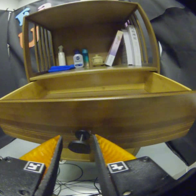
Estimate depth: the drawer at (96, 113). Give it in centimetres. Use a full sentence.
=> From the lens, the drawer at (96, 113) is about 13.8 centimeters away.
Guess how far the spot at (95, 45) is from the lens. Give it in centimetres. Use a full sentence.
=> From the viewpoint of this photo, the spot at (95, 45) is 62.1 centimeters away.
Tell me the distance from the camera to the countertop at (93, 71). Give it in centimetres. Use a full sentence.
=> Relative to the camera, the countertop at (93, 71) sits at a depth of 36.2 centimeters.
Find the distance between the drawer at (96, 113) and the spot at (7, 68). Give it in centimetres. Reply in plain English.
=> Straight-line distance, the drawer at (96, 113) to the spot at (7, 68): 129.2 centimeters.
